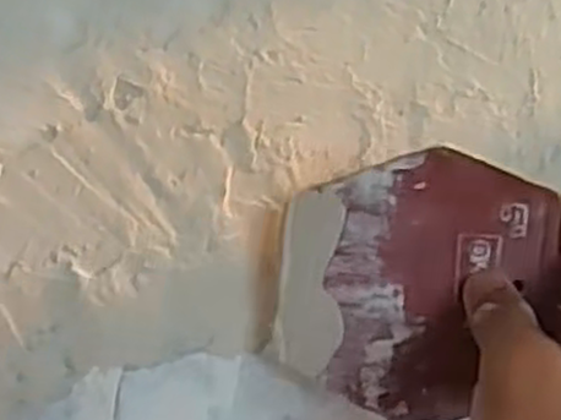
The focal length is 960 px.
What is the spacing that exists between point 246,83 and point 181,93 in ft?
0.083

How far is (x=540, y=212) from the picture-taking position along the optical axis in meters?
0.338

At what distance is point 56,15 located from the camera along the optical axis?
32.8cm

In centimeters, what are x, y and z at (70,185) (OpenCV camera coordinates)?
(-7.3, -0.8, 33.3)

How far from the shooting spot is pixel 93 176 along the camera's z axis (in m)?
0.336

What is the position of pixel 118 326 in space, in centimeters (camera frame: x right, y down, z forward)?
(-5.8, 4.1, 34.4)

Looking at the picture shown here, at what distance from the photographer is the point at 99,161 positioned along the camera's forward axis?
1.104 ft

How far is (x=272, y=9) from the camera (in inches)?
14.09

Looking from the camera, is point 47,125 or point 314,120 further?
point 314,120

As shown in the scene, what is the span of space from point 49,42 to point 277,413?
6.37 inches

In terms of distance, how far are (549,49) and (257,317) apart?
169mm

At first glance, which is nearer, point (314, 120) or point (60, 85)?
point (60, 85)

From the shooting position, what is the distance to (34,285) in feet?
1.087

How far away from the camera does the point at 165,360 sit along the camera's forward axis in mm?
352

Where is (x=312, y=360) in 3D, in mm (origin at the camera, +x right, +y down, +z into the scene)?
(12, 55, 351)

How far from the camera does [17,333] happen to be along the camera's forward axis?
330 millimetres

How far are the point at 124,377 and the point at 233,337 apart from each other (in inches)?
1.69

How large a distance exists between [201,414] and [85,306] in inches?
2.38

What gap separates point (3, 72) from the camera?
32.2 centimetres

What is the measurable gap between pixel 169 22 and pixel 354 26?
7.4cm

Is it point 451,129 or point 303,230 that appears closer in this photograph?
point 303,230
